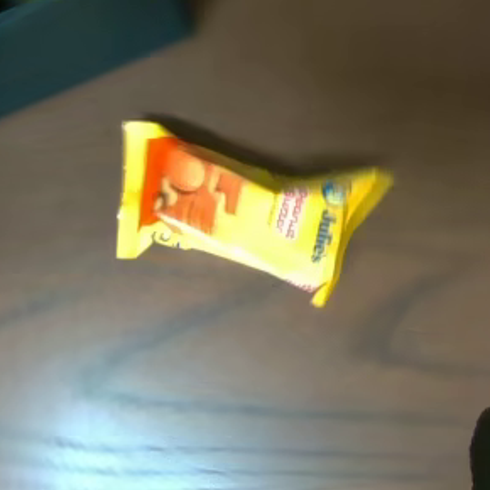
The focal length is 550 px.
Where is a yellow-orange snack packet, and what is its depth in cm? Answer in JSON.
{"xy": [206, 203], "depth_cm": 23.9}
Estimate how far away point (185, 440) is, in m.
0.269
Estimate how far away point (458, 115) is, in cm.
25.4
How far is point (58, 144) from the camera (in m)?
0.282
